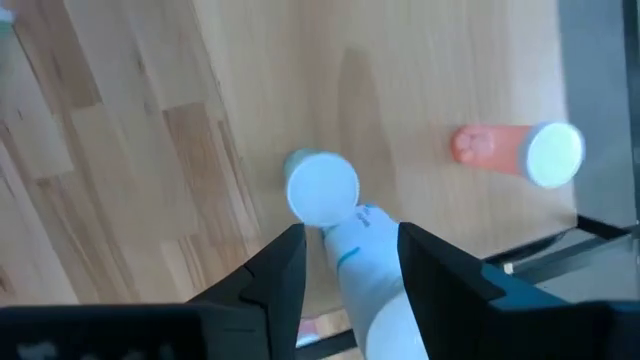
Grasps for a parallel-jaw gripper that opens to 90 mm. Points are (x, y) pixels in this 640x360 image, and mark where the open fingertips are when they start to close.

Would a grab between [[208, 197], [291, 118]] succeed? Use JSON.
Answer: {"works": false, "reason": "slips"}

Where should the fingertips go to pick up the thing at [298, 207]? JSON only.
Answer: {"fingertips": [[271, 215], [353, 141]]}

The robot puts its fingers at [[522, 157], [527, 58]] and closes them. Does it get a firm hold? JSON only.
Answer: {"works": false, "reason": "finger_hits_object"}

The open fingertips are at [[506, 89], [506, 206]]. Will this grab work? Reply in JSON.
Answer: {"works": true}

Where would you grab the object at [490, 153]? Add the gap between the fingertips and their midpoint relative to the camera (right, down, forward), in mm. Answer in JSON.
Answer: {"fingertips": [[496, 198], [512, 101]], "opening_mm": 48, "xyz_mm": [88, -15, 159]}

